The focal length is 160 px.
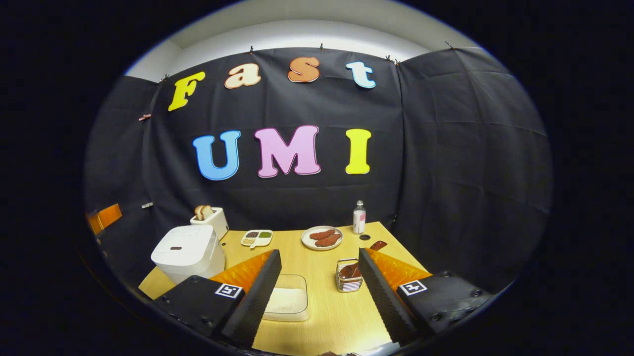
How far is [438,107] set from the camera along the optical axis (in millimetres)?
699

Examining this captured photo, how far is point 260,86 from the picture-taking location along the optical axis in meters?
0.761

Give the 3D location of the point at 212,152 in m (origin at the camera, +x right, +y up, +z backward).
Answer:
(-0.609, 0.190, -0.766)

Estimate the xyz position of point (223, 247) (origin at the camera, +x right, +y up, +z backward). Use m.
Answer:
(-0.483, -0.386, -0.647)

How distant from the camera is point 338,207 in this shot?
1.004 meters

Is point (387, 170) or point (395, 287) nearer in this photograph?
point (395, 287)

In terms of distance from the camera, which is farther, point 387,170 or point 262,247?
point 387,170

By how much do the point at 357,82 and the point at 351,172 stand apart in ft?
2.377

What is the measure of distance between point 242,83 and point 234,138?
0.422m

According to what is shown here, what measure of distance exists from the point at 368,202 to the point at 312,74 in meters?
1.056

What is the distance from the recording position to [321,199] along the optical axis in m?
0.971

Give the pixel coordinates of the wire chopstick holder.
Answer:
[348,283]

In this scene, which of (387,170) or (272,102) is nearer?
(272,102)

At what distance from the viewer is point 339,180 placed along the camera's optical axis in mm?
975

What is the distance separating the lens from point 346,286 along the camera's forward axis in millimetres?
371

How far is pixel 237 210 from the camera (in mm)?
872

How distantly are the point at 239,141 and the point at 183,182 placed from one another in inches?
17.61

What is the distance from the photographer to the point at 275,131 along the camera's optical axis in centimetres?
84.1
